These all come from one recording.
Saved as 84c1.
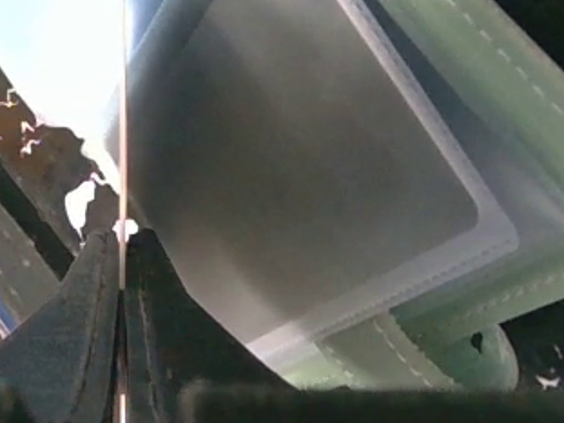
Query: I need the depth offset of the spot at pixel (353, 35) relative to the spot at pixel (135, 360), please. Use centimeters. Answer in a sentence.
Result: The depth of the spot at pixel (353, 35) minus the depth of the spot at pixel (135, 360) comes out to 3.1 centimeters.
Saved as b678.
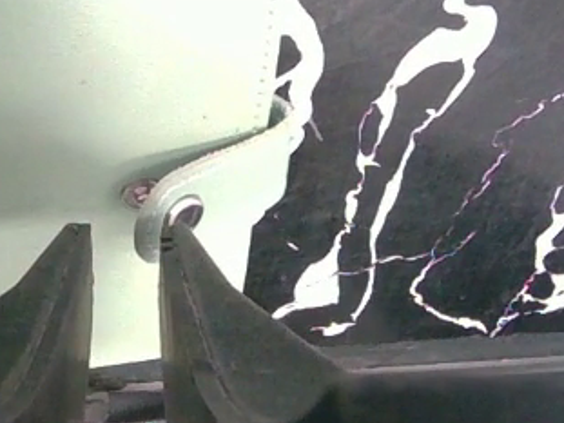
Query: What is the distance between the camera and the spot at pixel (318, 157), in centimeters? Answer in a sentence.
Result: The spot at pixel (318, 157) has a depth from the camera of 19.4 centimeters.
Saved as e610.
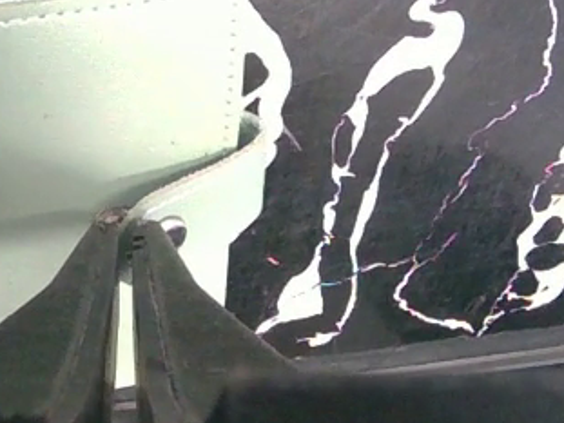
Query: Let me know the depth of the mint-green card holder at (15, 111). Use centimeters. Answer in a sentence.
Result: The camera's distance to the mint-green card holder at (15, 111) comes out to 13.7 centimeters.
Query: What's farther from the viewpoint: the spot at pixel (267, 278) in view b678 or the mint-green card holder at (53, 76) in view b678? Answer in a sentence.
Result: Comparing how far the spot at pixel (267, 278) in view b678 and the mint-green card holder at (53, 76) in view b678 are from the camera, the farther is the spot at pixel (267, 278) in view b678.
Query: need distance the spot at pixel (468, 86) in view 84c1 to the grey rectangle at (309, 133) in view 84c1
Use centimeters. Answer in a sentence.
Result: Measured in 3D, the distance from the spot at pixel (468, 86) in view 84c1 to the grey rectangle at (309, 133) in view 84c1 is 3.1 centimeters.
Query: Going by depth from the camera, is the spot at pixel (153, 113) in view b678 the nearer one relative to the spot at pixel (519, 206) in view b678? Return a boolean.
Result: True
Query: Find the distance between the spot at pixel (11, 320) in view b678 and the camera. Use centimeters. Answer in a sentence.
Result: The camera's distance to the spot at pixel (11, 320) in view b678 comes out to 9.3 centimeters.
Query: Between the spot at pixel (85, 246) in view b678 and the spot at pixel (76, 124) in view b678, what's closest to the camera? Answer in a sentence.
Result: Of the spot at pixel (76, 124) in view b678 and the spot at pixel (85, 246) in view b678, the one nearer the lens is the spot at pixel (85, 246) in view b678.
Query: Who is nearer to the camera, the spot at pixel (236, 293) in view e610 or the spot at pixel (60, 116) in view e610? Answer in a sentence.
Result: When the spot at pixel (236, 293) in view e610 and the spot at pixel (60, 116) in view e610 are compared by distance to the camera, the closer is the spot at pixel (60, 116) in view e610.
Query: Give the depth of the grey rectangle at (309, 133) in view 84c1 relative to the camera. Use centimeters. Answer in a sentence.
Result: The photo places the grey rectangle at (309, 133) in view 84c1 at a depth of 13.4 centimeters.
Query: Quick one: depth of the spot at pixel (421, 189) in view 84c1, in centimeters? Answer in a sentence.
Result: The distance from the camera to the spot at pixel (421, 189) in view 84c1 is 12.5 centimeters.
